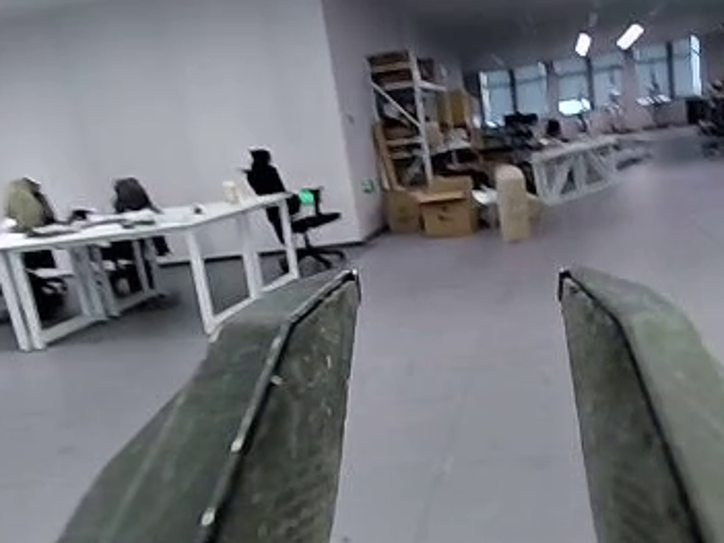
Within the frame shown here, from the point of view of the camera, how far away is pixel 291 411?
72 mm

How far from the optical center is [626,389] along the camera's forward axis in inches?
2.61

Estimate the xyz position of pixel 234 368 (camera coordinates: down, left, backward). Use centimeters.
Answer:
(1.0, 1.3, -7.1)

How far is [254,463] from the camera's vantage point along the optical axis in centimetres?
6.5

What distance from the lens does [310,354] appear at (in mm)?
78

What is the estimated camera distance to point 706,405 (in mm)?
58

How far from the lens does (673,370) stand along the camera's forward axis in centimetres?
6.2

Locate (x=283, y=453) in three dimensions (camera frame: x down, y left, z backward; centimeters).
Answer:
(1.9, 0.8, -7.0)

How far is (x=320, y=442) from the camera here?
80 mm

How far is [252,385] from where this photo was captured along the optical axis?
0.069 metres

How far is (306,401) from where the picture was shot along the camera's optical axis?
0.076 m

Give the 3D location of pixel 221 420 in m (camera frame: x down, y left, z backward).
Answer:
(0.015, 0.014, -0.067)
